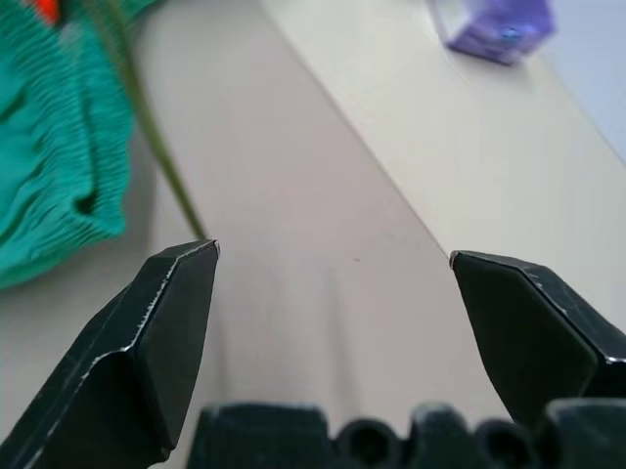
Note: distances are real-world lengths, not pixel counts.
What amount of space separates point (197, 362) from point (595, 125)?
2.039 ft

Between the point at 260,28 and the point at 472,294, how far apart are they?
0.969 ft

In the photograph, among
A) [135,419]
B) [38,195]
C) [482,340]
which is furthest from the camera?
[38,195]

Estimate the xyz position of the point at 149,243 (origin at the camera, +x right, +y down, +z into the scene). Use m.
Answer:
(-0.080, 0.005, 0.192)

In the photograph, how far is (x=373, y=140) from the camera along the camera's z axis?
319 mm

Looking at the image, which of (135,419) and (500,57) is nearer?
(135,419)

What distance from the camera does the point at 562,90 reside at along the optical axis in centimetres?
52.4

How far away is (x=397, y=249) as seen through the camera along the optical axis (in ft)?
0.914

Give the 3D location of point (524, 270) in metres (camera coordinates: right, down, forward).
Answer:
(0.041, 0.007, 0.073)

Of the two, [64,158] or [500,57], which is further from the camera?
[500,57]

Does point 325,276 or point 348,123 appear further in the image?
point 348,123

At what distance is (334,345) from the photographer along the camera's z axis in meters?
0.226

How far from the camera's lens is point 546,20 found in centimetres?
43.8

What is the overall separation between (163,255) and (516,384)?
0.242 ft

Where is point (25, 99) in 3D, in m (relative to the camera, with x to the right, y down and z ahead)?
(-0.147, -0.069, 0.197)

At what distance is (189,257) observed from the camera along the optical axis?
0.078 m

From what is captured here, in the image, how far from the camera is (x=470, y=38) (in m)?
0.419

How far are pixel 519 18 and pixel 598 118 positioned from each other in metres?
0.195

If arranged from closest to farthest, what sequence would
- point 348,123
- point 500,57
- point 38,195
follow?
point 38,195
point 348,123
point 500,57

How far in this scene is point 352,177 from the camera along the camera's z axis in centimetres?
29.1

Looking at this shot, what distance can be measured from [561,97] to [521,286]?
1.898 ft

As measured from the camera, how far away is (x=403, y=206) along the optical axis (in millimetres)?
302
